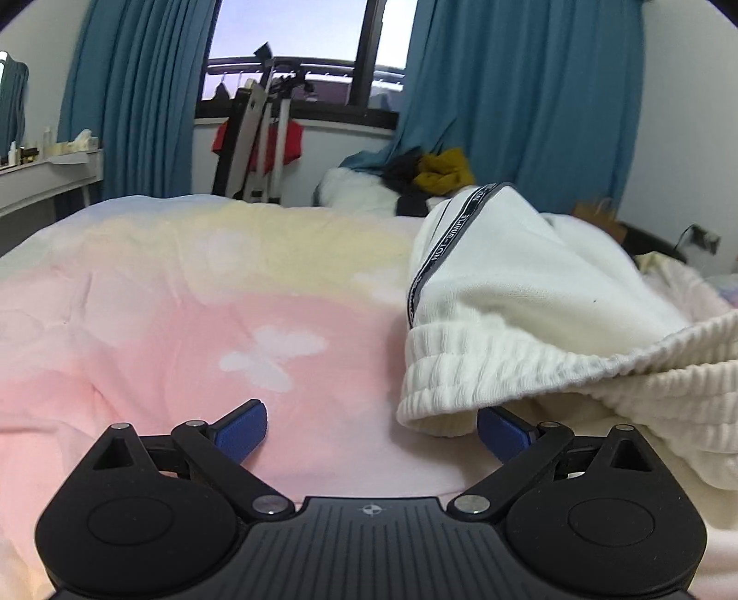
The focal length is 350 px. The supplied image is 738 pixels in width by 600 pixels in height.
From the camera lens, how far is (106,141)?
45.70 inches

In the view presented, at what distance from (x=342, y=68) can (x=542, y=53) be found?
3.555 ft

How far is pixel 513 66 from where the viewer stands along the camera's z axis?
125.9 centimetres

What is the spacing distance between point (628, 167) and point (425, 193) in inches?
59.26

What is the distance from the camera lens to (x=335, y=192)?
1.090 metres

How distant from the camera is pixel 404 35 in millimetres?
1337

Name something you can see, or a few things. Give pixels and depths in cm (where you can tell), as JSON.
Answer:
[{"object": "pastel bedspread", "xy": [185, 323]}, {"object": "white desk", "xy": [42, 171]}, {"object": "teal curtains", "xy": [521, 93], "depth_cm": 134.8}, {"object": "white garment", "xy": [531, 286]}]

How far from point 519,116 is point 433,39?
1.970 feet

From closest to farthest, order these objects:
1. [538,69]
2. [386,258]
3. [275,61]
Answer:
[386,258] < [275,61] < [538,69]

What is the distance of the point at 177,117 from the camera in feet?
3.960

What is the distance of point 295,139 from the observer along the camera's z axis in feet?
4.452

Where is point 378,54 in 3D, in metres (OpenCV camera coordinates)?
(0.027, -1.408, 1.395)

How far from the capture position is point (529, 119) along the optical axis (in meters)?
1.420

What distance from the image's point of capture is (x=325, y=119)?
56.52 inches

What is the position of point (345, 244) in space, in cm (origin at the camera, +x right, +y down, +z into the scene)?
(-3.1, -8.4, 36.5)

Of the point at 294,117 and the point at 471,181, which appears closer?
the point at 471,181

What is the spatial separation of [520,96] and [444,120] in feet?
1.628
